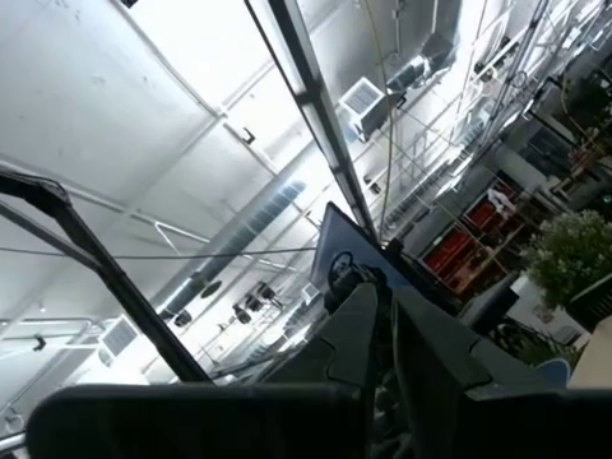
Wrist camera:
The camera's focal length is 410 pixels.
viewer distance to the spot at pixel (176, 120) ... 283.0cm
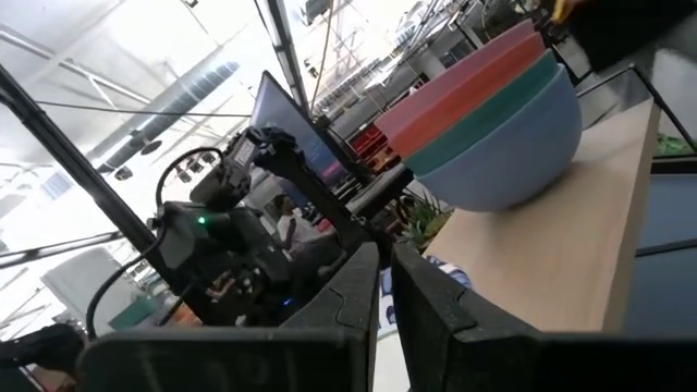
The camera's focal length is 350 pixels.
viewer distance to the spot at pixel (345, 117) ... 426.4cm
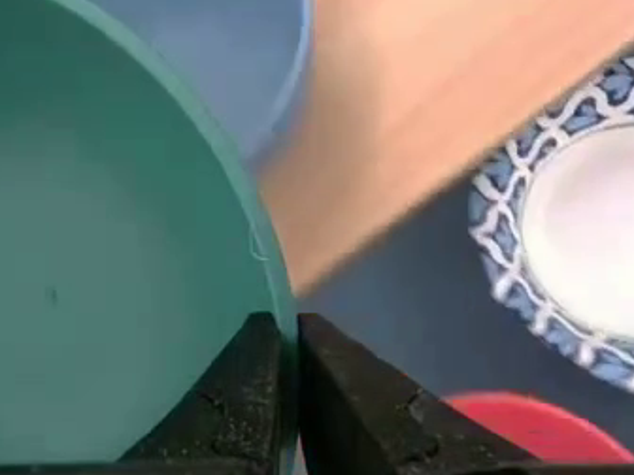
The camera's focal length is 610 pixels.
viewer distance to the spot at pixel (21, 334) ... 14.3cm
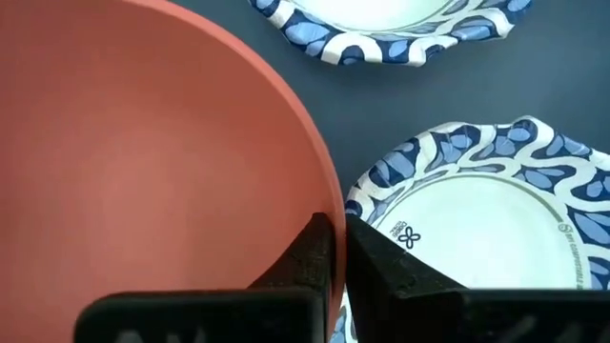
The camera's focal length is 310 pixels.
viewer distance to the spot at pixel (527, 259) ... 17.0cm
